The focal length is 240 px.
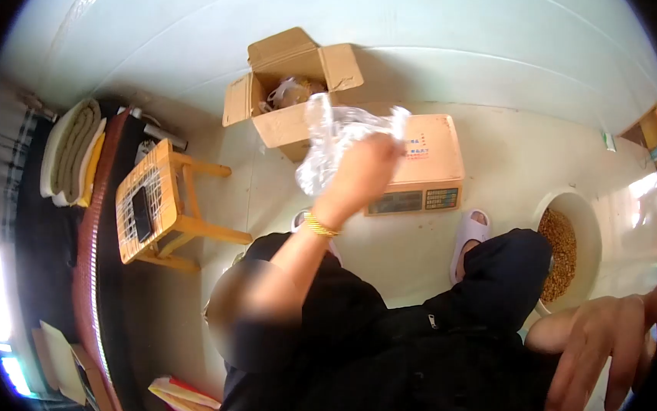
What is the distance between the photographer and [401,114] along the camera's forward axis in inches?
11.18

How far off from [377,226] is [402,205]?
105 mm

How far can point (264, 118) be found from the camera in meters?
0.573

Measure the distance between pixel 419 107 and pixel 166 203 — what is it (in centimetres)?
91.5

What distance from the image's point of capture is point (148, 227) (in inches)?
20.54

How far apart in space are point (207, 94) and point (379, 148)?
1.000 metres

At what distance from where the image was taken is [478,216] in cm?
66.9

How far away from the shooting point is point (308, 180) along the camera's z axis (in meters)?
0.420

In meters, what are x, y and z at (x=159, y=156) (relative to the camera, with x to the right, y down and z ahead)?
(-0.515, -0.149, 0.578)

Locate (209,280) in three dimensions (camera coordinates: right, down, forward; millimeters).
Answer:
(-511, 322, 893)

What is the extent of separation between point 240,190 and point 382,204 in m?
0.565

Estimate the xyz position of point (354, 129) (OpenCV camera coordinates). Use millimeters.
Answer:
(46, -133, 398)

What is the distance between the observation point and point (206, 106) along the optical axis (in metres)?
0.929

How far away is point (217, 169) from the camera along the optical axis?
0.879 m

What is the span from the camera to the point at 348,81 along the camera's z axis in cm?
53.8

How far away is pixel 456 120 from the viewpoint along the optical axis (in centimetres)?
77.3
